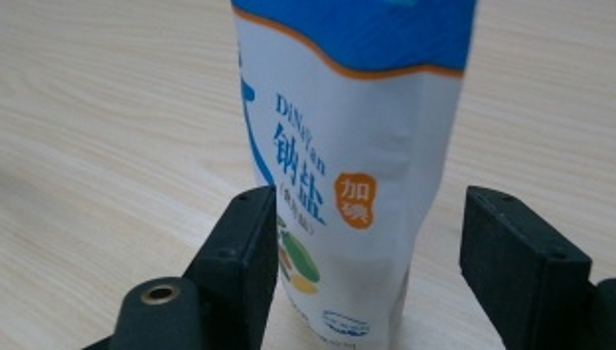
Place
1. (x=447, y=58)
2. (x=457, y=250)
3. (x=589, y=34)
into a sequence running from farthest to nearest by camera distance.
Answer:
(x=589, y=34)
(x=457, y=250)
(x=447, y=58)

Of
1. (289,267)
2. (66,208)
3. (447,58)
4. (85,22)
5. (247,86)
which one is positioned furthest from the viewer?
(85,22)

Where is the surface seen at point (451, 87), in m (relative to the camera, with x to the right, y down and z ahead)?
(0.024, -0.014, 0.071)

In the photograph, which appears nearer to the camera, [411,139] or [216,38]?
[411,139]

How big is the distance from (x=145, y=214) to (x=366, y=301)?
170 millimetres

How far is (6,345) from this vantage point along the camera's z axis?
0.208 m

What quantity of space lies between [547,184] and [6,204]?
327 mm

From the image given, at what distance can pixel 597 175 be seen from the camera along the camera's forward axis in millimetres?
239

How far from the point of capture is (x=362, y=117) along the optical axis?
0.265 feet

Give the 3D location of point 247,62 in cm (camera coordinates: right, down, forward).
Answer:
(-1.5, -2.8, 10.8)

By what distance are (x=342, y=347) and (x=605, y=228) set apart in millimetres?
155

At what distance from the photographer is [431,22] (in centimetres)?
6.3

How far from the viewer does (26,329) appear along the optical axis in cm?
21.3

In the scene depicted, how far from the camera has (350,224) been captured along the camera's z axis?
0.104 m

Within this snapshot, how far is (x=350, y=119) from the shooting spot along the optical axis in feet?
0.272

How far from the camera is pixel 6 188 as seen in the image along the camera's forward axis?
0.285m

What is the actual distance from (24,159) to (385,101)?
30.9cm

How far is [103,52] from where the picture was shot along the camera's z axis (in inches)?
15.60

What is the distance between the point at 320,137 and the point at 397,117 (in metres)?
0.022

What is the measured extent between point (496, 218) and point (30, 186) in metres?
0.295

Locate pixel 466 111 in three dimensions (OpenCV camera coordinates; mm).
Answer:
(110, -43, 290)

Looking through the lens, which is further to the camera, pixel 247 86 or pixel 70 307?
pixel 70 307

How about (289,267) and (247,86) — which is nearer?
(247,86)
